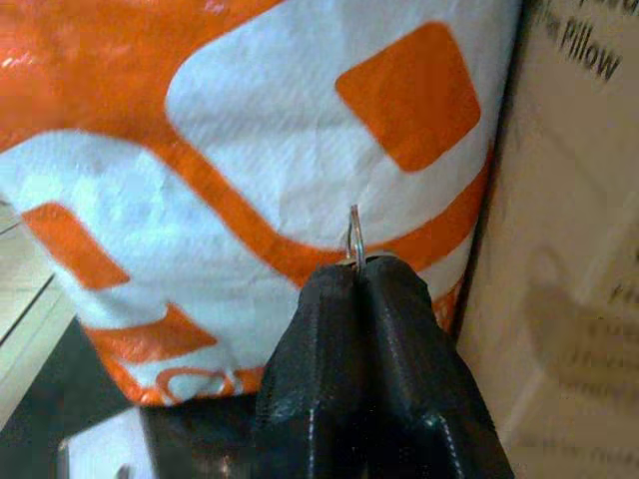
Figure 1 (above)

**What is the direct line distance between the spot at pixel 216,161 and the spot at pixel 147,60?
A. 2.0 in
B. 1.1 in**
A

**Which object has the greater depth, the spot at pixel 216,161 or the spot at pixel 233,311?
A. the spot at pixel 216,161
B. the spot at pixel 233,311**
B

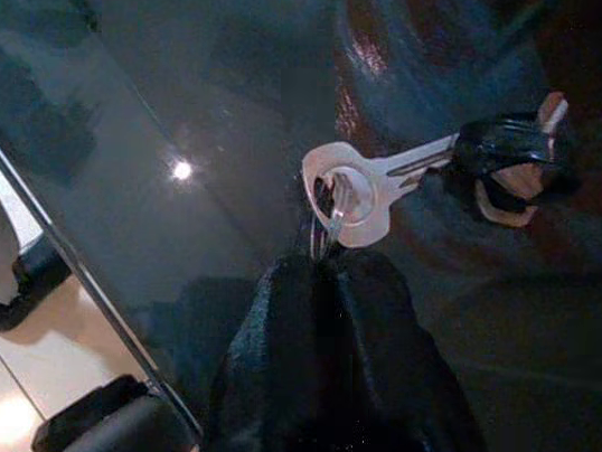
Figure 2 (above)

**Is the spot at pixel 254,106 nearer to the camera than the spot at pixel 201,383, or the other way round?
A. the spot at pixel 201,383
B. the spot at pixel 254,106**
A

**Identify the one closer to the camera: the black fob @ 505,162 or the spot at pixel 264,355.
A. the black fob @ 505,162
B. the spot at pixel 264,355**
B

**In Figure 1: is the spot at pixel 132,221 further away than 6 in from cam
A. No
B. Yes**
B

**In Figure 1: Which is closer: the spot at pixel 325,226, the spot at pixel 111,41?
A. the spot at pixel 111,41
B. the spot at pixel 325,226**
A

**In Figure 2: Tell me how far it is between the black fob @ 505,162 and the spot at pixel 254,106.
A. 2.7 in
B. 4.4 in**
A

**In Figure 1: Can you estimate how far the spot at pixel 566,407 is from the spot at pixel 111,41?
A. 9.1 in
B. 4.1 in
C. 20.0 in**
A

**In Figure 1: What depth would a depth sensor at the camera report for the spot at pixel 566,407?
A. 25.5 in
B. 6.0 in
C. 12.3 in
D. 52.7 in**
B

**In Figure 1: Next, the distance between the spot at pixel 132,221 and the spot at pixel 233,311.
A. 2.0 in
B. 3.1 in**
B

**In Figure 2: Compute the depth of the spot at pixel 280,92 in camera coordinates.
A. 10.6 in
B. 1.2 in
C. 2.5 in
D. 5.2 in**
D

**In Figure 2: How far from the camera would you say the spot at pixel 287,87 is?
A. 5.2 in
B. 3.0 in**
A

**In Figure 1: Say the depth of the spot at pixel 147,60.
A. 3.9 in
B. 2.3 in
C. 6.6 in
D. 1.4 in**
C

